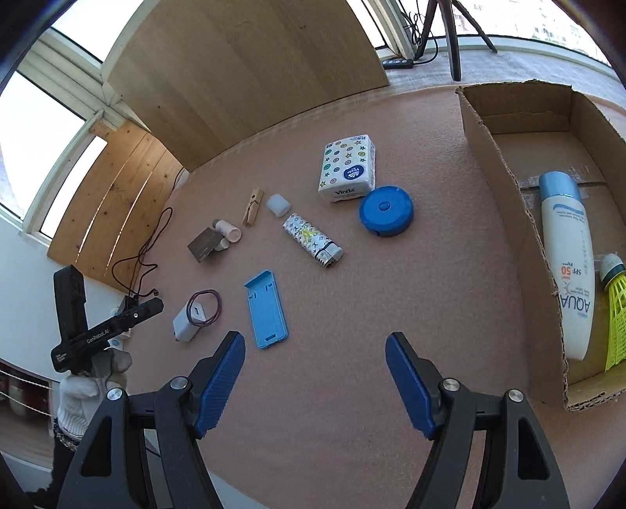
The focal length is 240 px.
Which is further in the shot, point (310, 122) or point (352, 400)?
point (310, 122)

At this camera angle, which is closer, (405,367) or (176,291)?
(405,367)

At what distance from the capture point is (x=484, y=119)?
162 mm

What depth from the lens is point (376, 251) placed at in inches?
8.06

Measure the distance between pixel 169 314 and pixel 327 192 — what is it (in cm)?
32.2

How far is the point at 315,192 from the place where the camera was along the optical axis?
0.27m

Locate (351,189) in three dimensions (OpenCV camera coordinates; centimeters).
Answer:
(3.6, -7.9, 22.3)

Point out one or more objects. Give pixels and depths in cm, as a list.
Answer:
- cardboard box (505, 219): 14.3 cm
- blue phone stand (267, 311): 23.8 cm

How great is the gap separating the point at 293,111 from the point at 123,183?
0.49 meters

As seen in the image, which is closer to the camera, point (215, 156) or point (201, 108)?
point (201, 108)

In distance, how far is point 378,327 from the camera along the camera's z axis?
180 mm

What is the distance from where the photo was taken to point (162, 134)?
0.46 m

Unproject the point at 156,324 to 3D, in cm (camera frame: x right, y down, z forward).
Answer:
(-29.1, 9.8, 36.8)

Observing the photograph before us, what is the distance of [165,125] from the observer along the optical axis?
43.3cm

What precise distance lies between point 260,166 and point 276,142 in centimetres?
5.8

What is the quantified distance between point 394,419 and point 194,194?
1.805 feet

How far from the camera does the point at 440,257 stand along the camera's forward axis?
0.17m

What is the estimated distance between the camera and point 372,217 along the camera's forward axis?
205 mm
